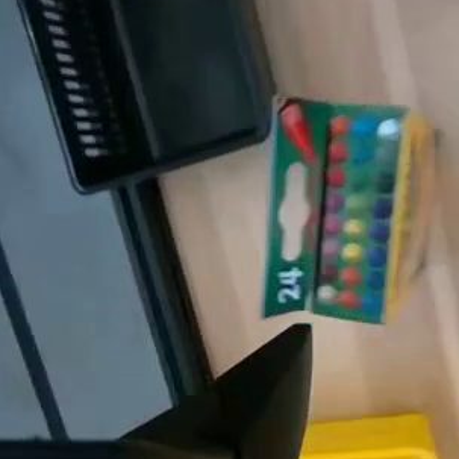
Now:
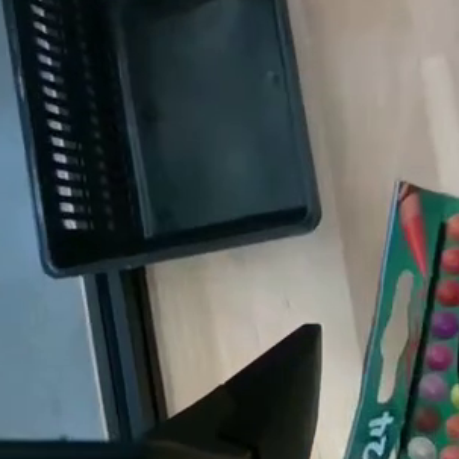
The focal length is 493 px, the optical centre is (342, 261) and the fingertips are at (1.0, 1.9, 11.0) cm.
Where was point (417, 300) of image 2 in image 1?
[312, 185]
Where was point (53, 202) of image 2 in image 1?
[74, 135]
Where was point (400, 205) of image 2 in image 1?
[281, 114]
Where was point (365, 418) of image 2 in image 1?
[274, 271]
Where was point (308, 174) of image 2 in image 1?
[258, 97]
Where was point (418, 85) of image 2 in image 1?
[366, 5]
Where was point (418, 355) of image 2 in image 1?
[319, 227]
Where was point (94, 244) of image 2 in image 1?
[110, 166]
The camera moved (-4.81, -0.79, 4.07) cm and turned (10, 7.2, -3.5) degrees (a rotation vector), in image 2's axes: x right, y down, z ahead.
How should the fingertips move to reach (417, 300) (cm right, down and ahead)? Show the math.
Same point in image 1: (312, 185)
Lens distortion: small
Without the rotation = (312, 185) rotated by (-10, -7.2, 3.5) degrees = (252, 268)
Parallax in x = 252 - 417 = -165 px
Pixels from centre = 252 - 342 = -90 px
Depth = (focal length * move right - pixels from centre * move ahead) / parallax = (493 * (-4.81) - (-90) * 4.07) / (-165) = (-2371.33 - (-366.3)) / (-165) = -2005.03 / (-165) = 12.2 cm
Right of the camera = (x - centre x) * depth / focal length = (417 - 342) * 12.2 / 493 = 1.9 cm
Down from the camera = (y - centre y) * depth / focal length = (300 - 261) * 12.2 / 493 = 1.0 cm
Offset = (right, down, depth) - fingertips = (1.9, 1.0, 12.2) - (1.0, 1.9, 11.0) = (0.9, -0.9, 1.2) cm
Would the fingertips close on that exact spot? maybe
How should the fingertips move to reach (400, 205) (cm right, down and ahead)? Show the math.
Same point in image 1: (281, 114)
Lens distortion: small
Without the rotation = (281, 114) rotated by (-10, -7.2, 3.5) degrees = (227, 197)
Parallax in x = 227 - 400 = -173 px
Pixels from centre = 227 - 342 = -115 px
Depth = (focal length * move right - pixels from centre * move ahead) / parallax = (493 * (-4.81) - (-115) * 4.07) / (-173) = (-2371.33 - (-468.05)) / (-173) = -1903.28 / (-173) = 11.0 cm
Right of the camera = (x - centre x) * depth / focal length = (400 - 342) * 11.0 / 493 = 1.3 cm
Down from the camera = (y - centre y) * depth / focal length = (205 - 261) * 11.0 / 493 = -1.2 cm
Offset = (right, down, depth) - fingertips = (1.3, -1.2, 11.0) - (1.0, 1.9, 11.0) = (0.3, -3.1, 0.0) cm
Would the fingertips close on that exact spot? no
